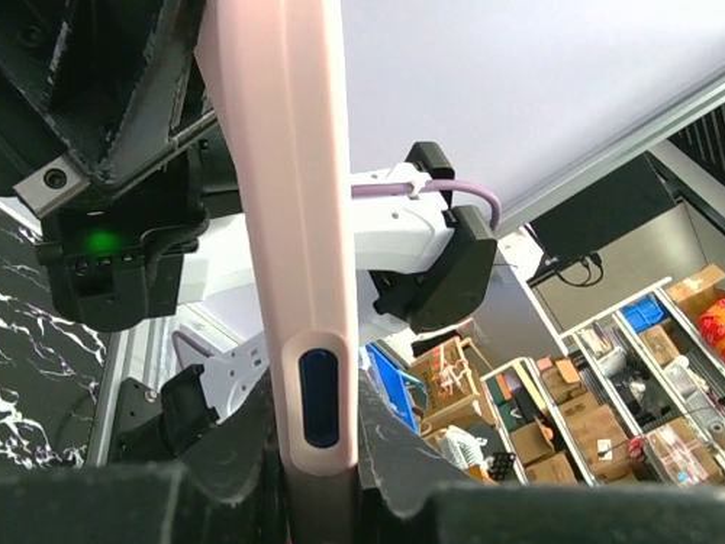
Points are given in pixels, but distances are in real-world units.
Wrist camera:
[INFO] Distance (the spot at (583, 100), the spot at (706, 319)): 3.76 meters.
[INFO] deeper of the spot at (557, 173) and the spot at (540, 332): The spot at (540, 332).
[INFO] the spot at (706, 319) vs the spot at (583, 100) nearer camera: The spot at (583, 100).
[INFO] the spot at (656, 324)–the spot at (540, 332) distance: 3.47 meters.
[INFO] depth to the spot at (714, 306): 3.91 meters.
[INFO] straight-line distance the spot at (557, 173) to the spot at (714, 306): 3.74 meters.
